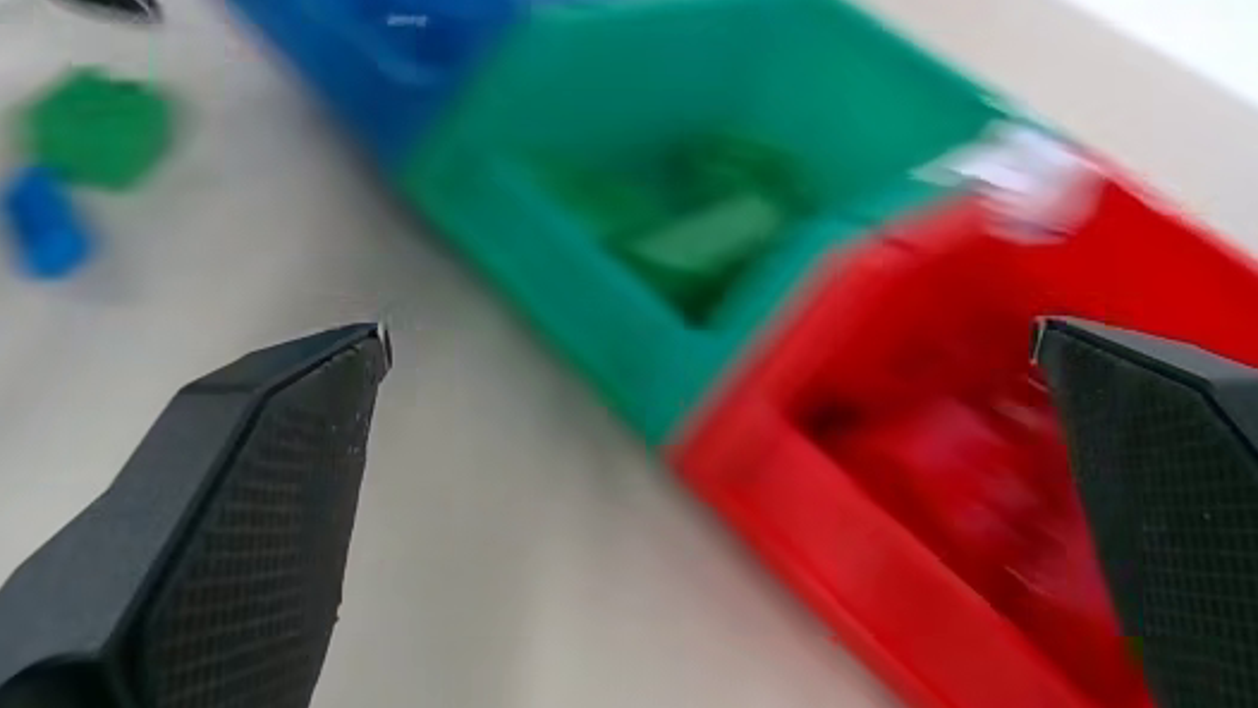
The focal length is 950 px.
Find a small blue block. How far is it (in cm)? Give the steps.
Pixel: (49, 233)
Edges: (17, 173), (67, 274)
Size in pixels = √((67 − 17)² + (274 − 173)²) = 113 px
Real size ≈ 3.0 cm
Depth = focal length × real size ÷ size in pixels = 950 × 3.0 ÷ 113 = 25.2 cm
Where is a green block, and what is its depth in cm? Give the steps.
Pixel: (101, 130)
Edges: (81, 183), (112, 77)
Size in pixels = √((112 − 81)² + (183 − 77)²) = 110 px
Real size ≈ 3.3 cm
Depth = focal length × real size ÷ size in pixels = 950 × 3.3 ÷ 110 = 28.5 cm
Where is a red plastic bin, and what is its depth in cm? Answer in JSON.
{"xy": [893, 381], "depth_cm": 25.0}
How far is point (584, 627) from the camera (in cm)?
21.7
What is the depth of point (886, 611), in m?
0.21
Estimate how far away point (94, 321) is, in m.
0.25
